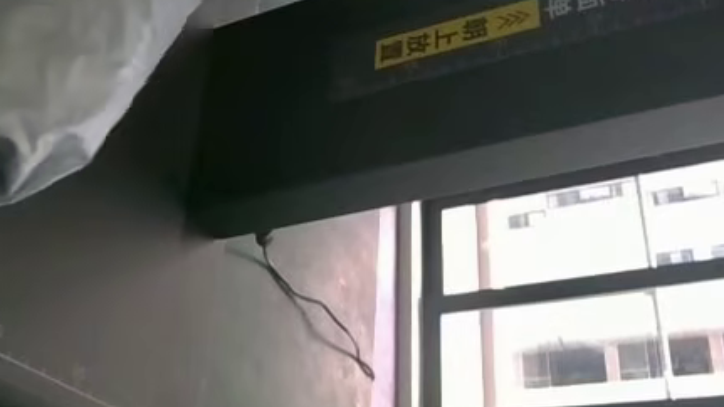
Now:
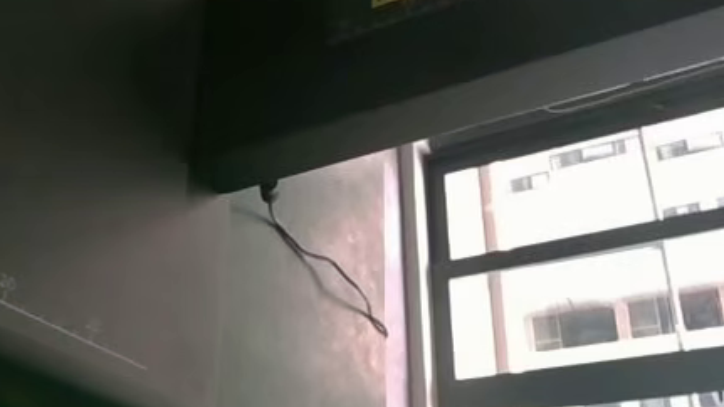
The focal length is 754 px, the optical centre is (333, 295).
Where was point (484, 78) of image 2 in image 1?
[482, 147]
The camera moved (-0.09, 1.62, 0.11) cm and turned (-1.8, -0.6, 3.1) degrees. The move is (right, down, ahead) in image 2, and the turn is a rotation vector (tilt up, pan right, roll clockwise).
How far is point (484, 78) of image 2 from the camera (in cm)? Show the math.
Same point in image 1: (482, 147)
Lens distortion: small
Without the rotation = (482, 147) rotated by (1.8, 0.6, -3.1) degrees = (482, 114)
Shift in y = 114 - 78 = 36 px
Pixels from centre = 114 - 295 = -181 px
Depth = (focal length * move down - pixels from centre * move ahead) / shift = (754 * 1.62 - (-181) * 0.11) / 36 = (1221.48 - (-19.91)) / 36 = 1241.39 / 36 = 34.5 cm
